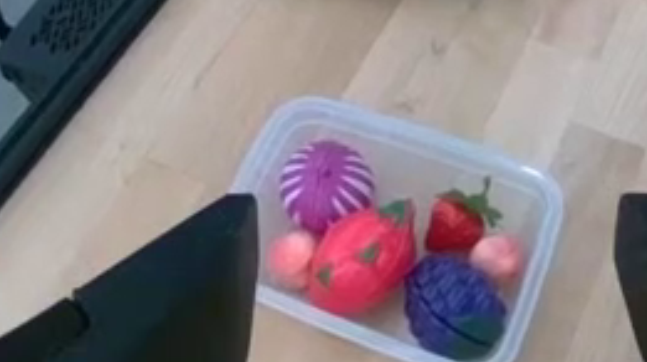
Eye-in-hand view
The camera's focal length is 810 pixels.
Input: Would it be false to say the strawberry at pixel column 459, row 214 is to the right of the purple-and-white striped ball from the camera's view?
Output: no
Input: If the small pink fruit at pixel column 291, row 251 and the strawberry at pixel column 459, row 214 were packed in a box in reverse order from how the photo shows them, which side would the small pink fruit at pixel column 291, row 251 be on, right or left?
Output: right
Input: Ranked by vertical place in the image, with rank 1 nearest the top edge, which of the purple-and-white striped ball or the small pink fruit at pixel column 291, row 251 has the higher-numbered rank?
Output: the small pink fruit
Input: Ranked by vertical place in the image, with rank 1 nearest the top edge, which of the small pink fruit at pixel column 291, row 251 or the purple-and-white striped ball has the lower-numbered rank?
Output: the purple-and-white striped ball
